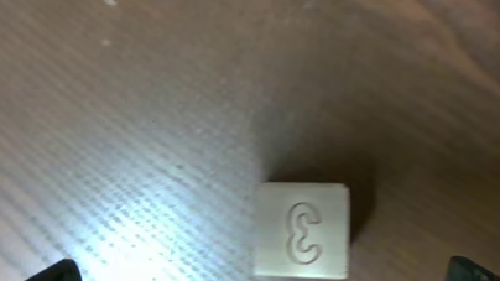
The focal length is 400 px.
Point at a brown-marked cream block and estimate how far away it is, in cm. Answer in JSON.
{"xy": [301, 212], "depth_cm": 13.2}
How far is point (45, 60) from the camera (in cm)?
17.9
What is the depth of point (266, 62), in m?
0.164
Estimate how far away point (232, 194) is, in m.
0.166
